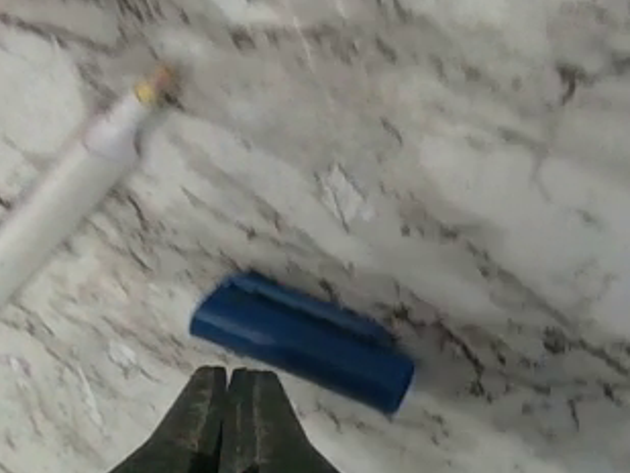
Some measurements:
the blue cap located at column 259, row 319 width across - 0.6 inches
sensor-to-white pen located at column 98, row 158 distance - 6.4 inches
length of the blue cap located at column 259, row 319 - 1.6 inches
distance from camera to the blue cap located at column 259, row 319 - 6.4 inches
